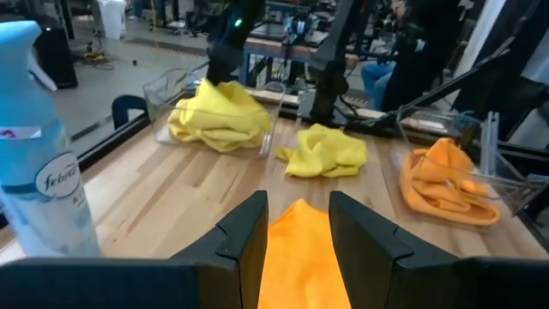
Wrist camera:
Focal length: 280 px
What is the distance between the camera and the spray bottle at 43,194? Give it in mm. Tell me briefly.

225 millimetres.

Which way, and how far, should the hand shift sideways to be centered on the yellow towel at 328,155? Give it in mm. Tell me briefly.

Estimate: 85 millimetres right.

Compute the distance between the fingertips and the orange microfiber towel at 443,194. Give it in mm. Tell me briefly.

My estimate: 426 millimetres.

